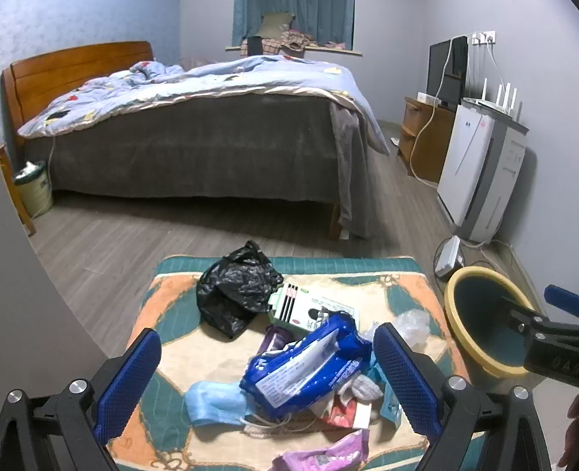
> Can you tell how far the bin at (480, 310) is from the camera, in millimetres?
The bin at (480, 310) is at a depth of 486 mm.
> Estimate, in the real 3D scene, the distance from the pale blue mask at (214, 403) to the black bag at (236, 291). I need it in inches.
Measured point to point, the pale blue mask at (214, 403) and the black bag at (236, 291) are 6.7 in apart.
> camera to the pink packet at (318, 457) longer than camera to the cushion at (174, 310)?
No
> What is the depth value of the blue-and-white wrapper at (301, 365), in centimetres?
The range from the camera to the blue-and-white wrapper at (301, 365) is 25.8 cm.
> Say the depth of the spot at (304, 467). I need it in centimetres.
The spot at (304, 467) appears at a camera distance of 18.7 cm.
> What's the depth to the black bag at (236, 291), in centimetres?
The camera sees the black bag at (236, 291) at a depth of 38.2 cm.
